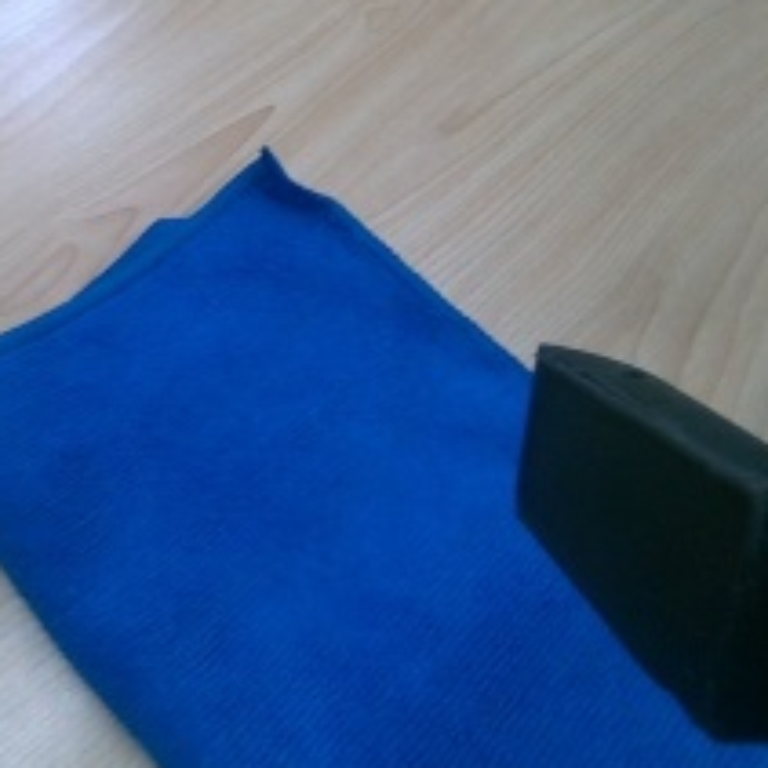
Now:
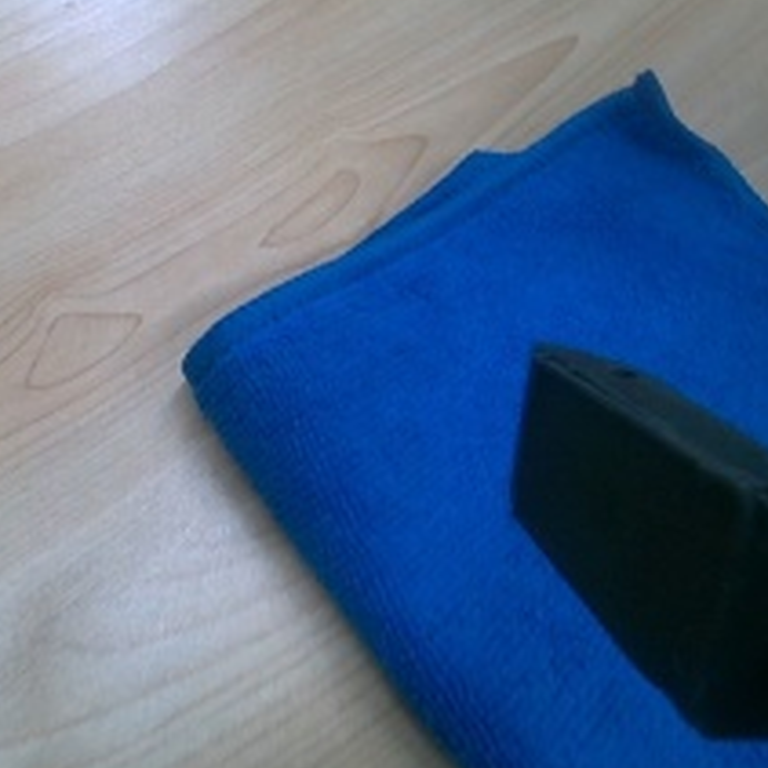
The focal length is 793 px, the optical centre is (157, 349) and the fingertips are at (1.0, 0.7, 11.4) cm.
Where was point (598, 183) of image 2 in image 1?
[250, 236]
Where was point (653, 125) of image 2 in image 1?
[280, 187]
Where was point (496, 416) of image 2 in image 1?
[162, 432]
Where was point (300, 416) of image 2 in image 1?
out of view
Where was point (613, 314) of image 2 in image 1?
[265, 339]
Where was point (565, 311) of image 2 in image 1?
[226, 341]
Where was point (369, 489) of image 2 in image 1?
[25, 502]
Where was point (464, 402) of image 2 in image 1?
[130, 424]
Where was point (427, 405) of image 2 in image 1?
[95, 430]
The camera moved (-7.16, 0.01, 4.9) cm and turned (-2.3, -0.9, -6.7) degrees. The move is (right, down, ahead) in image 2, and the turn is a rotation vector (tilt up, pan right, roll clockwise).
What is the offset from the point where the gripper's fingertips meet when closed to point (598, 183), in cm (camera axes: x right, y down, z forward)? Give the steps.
Same point in image 1: (250, 236)
Lens distortion: small
Without the rotation = (250, 236) rotated by (2.3, 0.9, 6.7) degrees = (278, 216)
Shift in x = 278 - 598 = -320 px
Pixels from centre = 278 - 157 = 121 px
Depth = (focal length · move right - pixels from centre · move ahead) / shift = (793 · (-7.16) - 121 · 4.9) / (-320) = (-5677.88 - 592.9) / (-320) = -6270.78 / (-320) = 19.6 cm
Right of the camera = (x - centre x) · depth / focal length = (598 - 157) · 19.6 / 793 = 10.9 cm
Down from the camera = (y - centre y) · depth / focal length = (183 - 349) · 19.6 / 793 = -4.1 cm
From the fingertips = (right, down, depth) - fingertips = (10.9, -4.1, 19.6) - (1.0, 0.7, 11.4) = (9.9, -4.8, 8.2) cm
Is that point where the fingertips would close? no
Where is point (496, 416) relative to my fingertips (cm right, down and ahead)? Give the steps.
Same point in image 1: (162, 432)
Lens distortion: small
Without the rotation = (162, 432) rotated by (2.3, 0.9, 6.7) degrees = (167, 401)
Shift in x = 167 - 496 = -329 px
Pixels from centre = 167 - 157 = 10 px
Depth = (focal length · move right - pixels from centre · move ahead) / shift = (793 · (-7.16) - 10 · 4.9) / (-329) = (-5677.88 - 49) / (-329) = -5726.88 / (-329) = 17.4 cm
Right of the camera = (x - centre x) · depth / focal length = (496 - 157) · 17.4 / 793 = 7.4 cm
Down from the camera = (y - centre y) · depth / focal length = (416 - 349) · 17.4 / 793 = 1.5 cm
From the fingertips = (right, down, depth) - fingertips = (7.4, 1.5, 17.4) - (1.0, 0.7, 11.4) = (6.4, 0.8, 6.0) cm
Is that point where the fingertips would close? no
